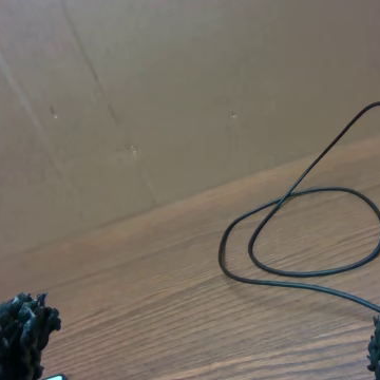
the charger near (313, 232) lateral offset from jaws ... Right 11.7 cm.
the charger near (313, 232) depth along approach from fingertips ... 28.5 cm.
